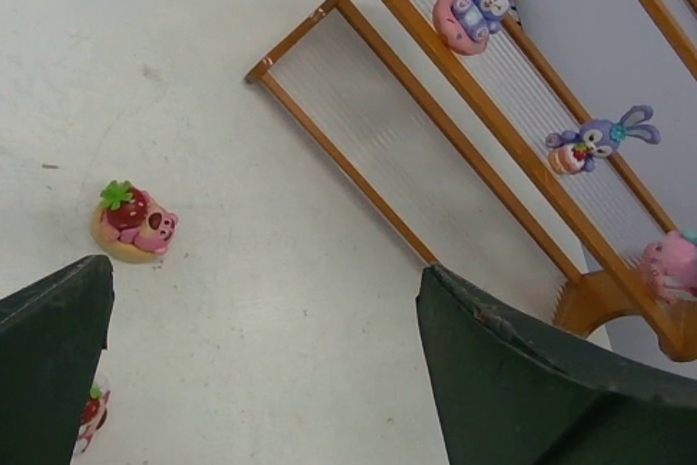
end effector lateral offset to the strawberry toy located at (135, 223): Left: 10.4 cm.
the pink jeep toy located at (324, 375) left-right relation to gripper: Not found.
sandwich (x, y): Not in the image.
